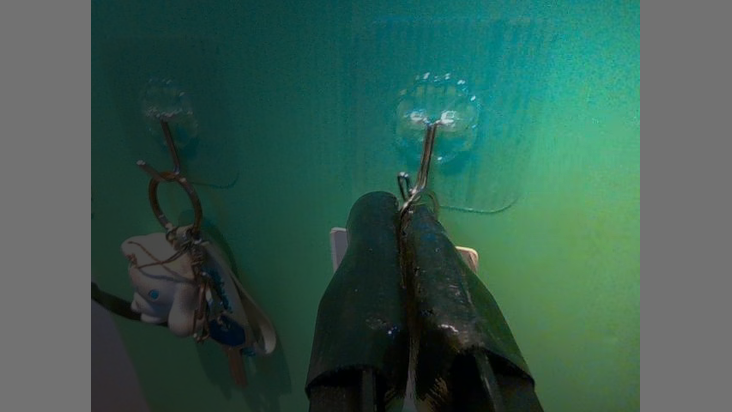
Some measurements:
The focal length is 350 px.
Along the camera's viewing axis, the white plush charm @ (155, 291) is 145 millimetres out.
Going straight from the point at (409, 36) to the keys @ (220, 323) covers 137 millimetres.
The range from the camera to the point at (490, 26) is 91 millimetres.
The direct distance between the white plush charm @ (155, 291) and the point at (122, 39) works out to 99 millimetres.
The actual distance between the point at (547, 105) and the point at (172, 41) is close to 123 millimetres.
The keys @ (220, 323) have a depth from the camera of 153 millimetres.
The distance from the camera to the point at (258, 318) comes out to 163 millimetres.
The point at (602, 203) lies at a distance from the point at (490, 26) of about 60 millimetres.
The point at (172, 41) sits 120 millimetres from the camera.
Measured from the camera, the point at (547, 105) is 94 millimetres away.
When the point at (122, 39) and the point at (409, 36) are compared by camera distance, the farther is the point at (122, 39).
